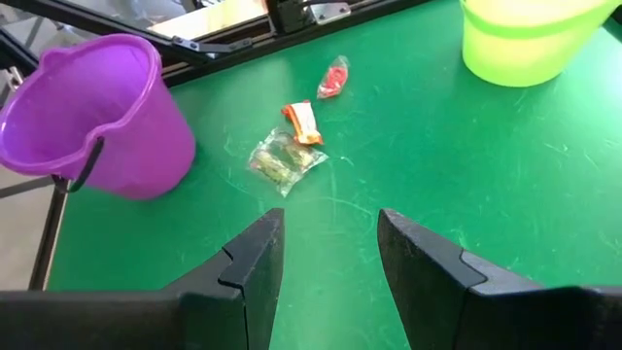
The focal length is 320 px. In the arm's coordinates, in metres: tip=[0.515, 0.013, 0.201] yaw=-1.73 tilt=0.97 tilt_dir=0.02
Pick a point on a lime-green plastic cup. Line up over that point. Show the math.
Lime-green plastic cup: at (526, 34)
Going straight down, the gripper lands at: (381, 318)
Offset right in the image: about 0.161 m
Offset up in the image: about 0.215 m
Image right, in the arm's axes = (cos(yaw), sin(yaw)) = (cos(-1.73), sin(-1.73)) = (-0.159, -0.987)
Image up, in the arm's axes = (-sin(yaw), cos(yaw)) = (0.987, -0.159)
Move = offset right * image right + offset up * image up = 0.161 * (-0.159, -0.987) + 0.215 * (0.987, -0.159) = (0.187, -0.193) m
New position = tip + move = (0.515, 0.013) + (0.187, -0.193) = (0.702, -0.180) m
Length of the move = sqrt(0.187^2 + (-0.193)^2) = 0.269 m
Lined up before moving (within 0.02 m)? 0.269 >= 0.02, so no
